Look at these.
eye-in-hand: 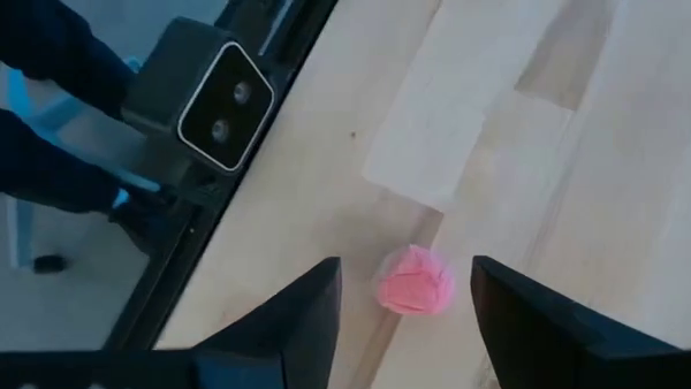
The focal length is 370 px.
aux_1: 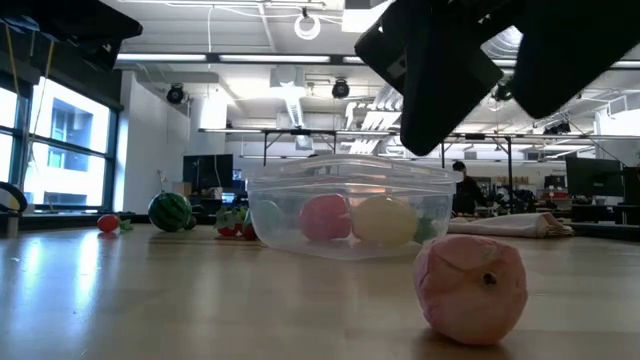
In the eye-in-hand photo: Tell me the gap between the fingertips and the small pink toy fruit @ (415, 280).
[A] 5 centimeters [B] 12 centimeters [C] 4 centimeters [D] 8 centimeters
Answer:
C
